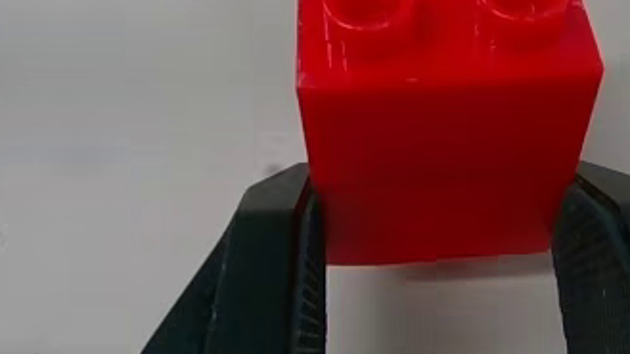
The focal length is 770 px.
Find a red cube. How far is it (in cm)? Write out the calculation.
Pixel: (449, 73)
Edge pixels: (296, 76), (601, 62)
Apparent span = √((601 - 296)² + (76 - 62)²) = 305 px
Physical span ≈ 3.0 cm
Depth = focal length · physical span / apparent span = 770 · 3.0 / 305 = 7.6 cm
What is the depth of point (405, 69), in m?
0.08
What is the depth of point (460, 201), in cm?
8.8
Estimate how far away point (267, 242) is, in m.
0.07
